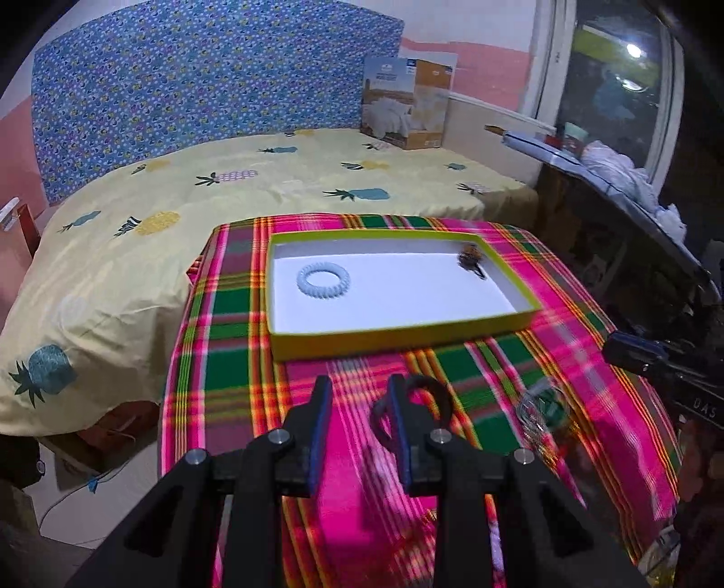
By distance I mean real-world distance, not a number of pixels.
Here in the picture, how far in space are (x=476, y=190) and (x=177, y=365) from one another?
40.48 inches

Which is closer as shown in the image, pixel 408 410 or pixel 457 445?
pixel 457 445

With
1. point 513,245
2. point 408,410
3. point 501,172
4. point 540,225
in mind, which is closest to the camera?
point 408,410

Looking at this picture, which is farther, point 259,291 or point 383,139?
point 383,139

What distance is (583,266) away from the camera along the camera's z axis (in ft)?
3.48

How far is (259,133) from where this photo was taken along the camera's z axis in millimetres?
1103

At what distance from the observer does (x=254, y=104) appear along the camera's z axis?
978 millimetres

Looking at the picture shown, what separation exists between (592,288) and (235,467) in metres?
1.56

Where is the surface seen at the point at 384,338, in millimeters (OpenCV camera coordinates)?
(21, 22, 220)

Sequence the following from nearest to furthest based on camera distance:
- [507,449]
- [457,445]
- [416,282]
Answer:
[457,445], [507,449], [416,282]

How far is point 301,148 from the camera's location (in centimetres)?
102.7

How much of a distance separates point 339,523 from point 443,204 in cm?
75.7

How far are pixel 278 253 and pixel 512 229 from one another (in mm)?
446

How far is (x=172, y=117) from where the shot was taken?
77.5 cm

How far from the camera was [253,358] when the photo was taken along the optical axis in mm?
214

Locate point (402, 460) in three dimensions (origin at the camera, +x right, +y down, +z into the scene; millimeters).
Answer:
(13, 45, 74)

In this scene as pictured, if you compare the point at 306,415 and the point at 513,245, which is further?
the point at 513,245

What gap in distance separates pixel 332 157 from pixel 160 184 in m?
0.64

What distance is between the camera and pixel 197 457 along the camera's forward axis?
63 millimetres

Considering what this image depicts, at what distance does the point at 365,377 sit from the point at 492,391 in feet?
0.37

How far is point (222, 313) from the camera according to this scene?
0.24m

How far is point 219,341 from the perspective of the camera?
0.22 metres

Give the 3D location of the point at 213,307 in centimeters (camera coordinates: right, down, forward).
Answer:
(-14.0, -0.3, 24.5)
